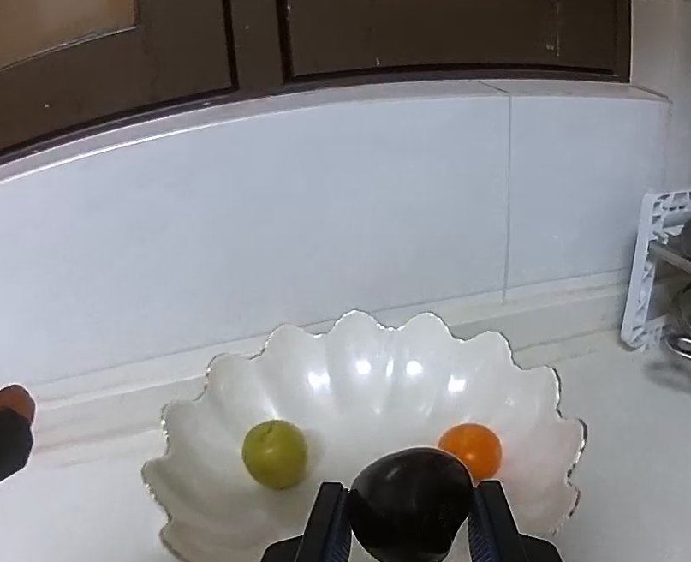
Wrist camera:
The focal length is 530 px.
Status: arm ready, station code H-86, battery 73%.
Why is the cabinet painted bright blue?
The cabinet is actually dark brown, not blue.
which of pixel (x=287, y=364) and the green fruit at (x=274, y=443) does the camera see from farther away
pixel (x=287, y=364)
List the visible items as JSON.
["white scalloped bowl", "green fruit", "orange fruit", "dark round object", "black gripper", "white rack", "brown cabinet", "tiled wall", "countertop"]
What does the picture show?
A gripper holds a dark round object over a white scalloped bowl with a green fruit and an orange fruit inside, on a kitchen counter.
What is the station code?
The station code is H-86.
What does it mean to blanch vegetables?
Boil briefly, then cool in ice water.
